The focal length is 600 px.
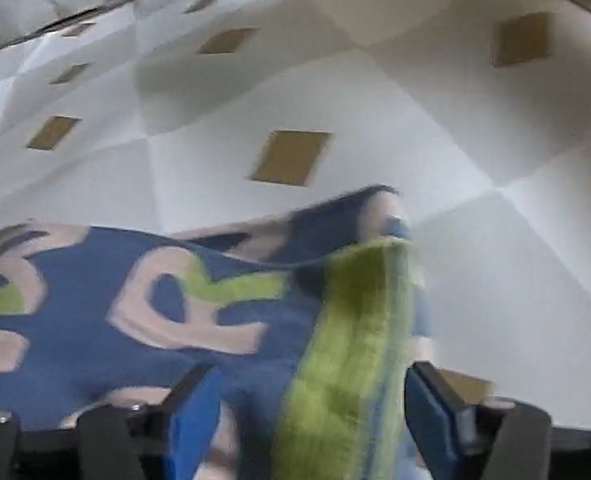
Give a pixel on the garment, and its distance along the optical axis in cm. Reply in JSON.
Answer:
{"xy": [137, 302], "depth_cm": 26.0}

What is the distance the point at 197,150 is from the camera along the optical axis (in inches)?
15.50

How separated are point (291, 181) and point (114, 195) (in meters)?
0.12

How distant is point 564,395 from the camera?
20.9 cm

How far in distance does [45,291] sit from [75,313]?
0.78 inches

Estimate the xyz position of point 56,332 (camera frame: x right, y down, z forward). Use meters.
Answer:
(-0.102, 0.039, 0.242)

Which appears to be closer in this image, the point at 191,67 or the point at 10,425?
the point at 10,425

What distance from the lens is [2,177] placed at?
46.8cm

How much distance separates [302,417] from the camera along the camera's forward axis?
21.4cm

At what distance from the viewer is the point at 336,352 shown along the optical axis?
0.760ft

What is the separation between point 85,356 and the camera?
0.776 feet

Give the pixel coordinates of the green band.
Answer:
[348, 408]

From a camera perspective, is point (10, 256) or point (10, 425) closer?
point (10, 425)

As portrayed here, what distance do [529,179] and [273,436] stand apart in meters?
0.18

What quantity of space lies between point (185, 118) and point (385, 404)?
28.9 centimetres

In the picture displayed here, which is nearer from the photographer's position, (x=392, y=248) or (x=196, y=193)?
(x=392, y=248)

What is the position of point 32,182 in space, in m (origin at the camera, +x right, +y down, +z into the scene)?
(-0.199, -0.043, 0.425)

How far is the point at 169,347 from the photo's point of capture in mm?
247

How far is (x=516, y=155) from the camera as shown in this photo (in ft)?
0.99
